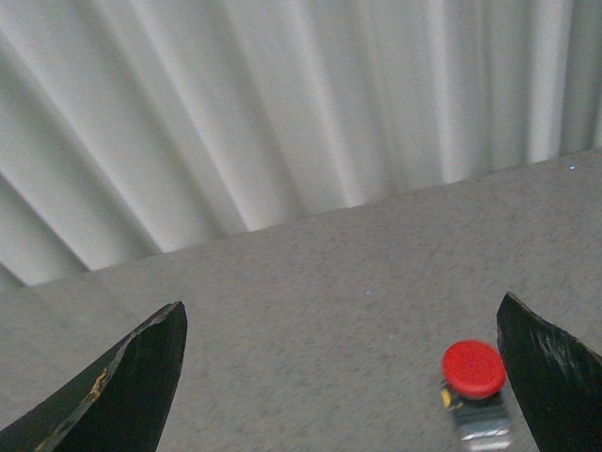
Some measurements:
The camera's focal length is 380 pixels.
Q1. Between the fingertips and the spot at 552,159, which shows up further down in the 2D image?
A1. The fingertips

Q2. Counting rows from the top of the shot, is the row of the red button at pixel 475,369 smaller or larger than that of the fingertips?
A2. Larger

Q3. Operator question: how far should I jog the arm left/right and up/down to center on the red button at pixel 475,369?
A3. Right 10.5 centimeters, down 12.9 centimeters

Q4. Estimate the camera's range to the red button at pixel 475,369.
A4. 24.2 centimeters

